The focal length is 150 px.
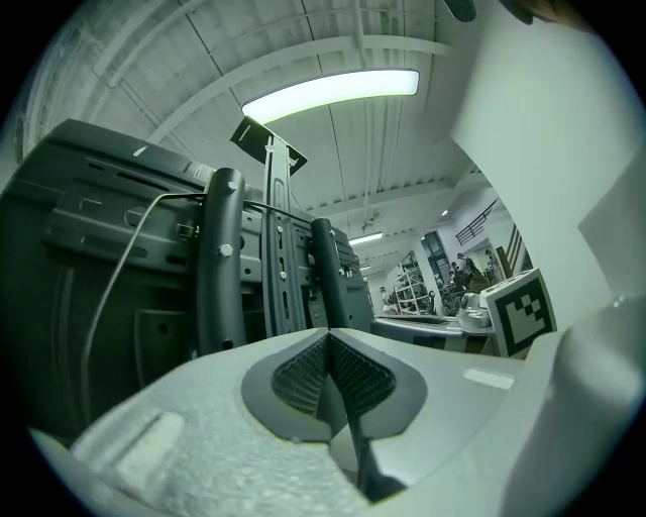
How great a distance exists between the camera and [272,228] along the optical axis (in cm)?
24.8

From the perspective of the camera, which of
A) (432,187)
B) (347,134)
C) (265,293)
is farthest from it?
(432,187)

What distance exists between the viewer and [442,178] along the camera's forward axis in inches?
79.20

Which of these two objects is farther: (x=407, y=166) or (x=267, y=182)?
(x=407, y=166)

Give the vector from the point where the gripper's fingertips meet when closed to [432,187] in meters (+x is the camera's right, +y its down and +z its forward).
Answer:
(1.771, -1.210, 1.967)

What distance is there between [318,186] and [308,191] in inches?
6.22

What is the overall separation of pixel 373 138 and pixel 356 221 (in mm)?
1678

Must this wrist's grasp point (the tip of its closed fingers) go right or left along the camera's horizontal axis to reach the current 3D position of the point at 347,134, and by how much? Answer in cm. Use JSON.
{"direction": "right", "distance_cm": 22.4}

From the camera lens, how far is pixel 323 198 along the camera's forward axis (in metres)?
2.182

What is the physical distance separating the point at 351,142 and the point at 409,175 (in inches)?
43.85

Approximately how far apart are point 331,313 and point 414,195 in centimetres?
257.8

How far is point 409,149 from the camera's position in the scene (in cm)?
151.0

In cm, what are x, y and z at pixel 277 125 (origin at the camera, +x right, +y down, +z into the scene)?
(-42.7, -118.1, 107.9)

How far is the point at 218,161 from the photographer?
4.012 feet

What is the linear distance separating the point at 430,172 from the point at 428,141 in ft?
2.039

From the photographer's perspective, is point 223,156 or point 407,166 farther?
point 407,166

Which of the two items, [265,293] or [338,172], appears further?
[338,172]

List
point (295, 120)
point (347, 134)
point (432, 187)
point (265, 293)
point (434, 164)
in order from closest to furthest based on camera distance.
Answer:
point (265, 293)
point (295, 120)
point (347, 134)
point (434, 164)
point (432, 187)

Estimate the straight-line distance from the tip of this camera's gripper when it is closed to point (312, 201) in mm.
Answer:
2281

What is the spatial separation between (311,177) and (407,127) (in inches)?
49.03

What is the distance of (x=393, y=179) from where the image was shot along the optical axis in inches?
78.50

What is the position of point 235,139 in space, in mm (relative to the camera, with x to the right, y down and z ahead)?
(-274, -362, 360)

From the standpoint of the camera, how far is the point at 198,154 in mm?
1075

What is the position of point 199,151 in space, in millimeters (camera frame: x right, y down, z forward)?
(-1222, -1028, 1052)

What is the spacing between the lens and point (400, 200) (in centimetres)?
224.2

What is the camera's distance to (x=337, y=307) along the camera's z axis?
0.258 m
